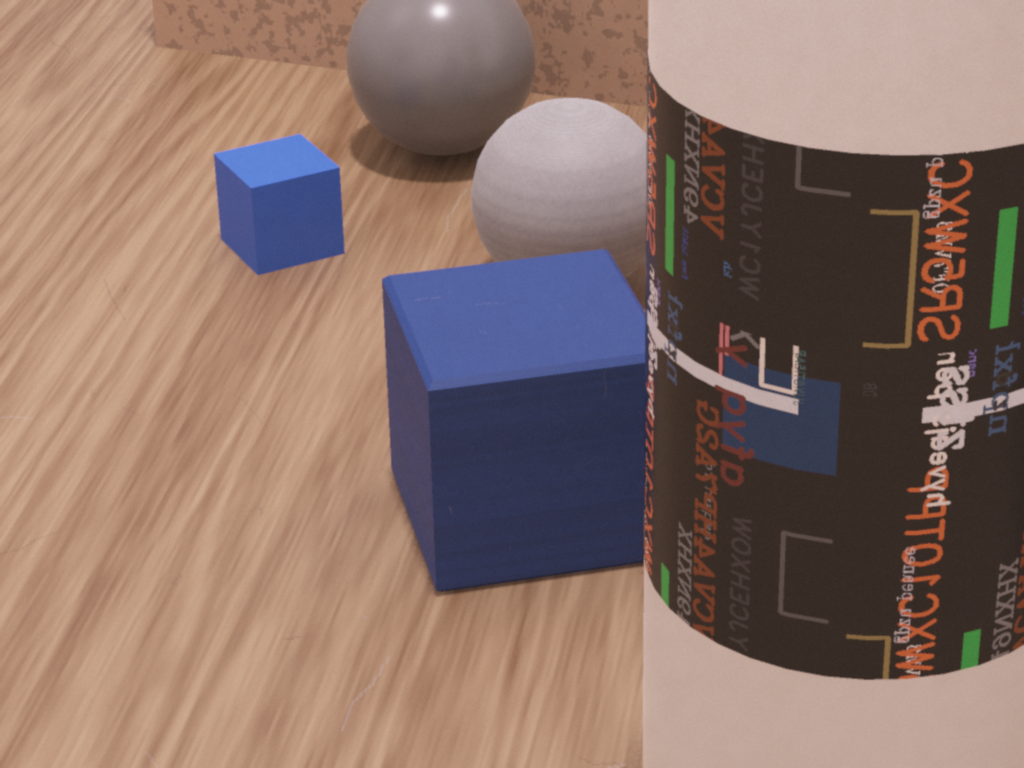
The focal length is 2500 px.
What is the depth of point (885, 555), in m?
0.318
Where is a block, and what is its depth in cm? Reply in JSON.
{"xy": [518, 416], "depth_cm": 40.4}
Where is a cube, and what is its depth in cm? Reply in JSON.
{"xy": [279, 203], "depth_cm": 51.7}
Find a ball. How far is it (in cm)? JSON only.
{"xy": [440, 70], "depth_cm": 54.5}
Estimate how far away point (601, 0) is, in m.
0.586
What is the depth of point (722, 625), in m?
0.333
